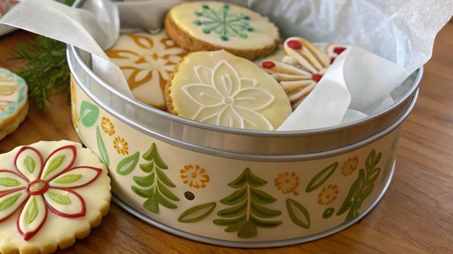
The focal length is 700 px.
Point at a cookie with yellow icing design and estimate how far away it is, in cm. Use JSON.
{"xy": [39, 199], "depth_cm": 33.8}
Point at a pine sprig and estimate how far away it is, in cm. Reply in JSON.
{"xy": [45, 63], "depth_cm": 43.0}
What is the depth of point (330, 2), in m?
0.452
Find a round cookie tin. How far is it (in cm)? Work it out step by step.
Location: (233, 162)
Opposite edges: (77, 132), (384, 191)
Span in the image = √((384 - 77)² + (191 - 132)²) = 313 px
True span ≈ 14.9 cm
Depth = focal length · true span / span in the image = 700 · 14.9 / 313 = 33.3 cm
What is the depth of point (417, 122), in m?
0.421
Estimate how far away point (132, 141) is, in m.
0.334
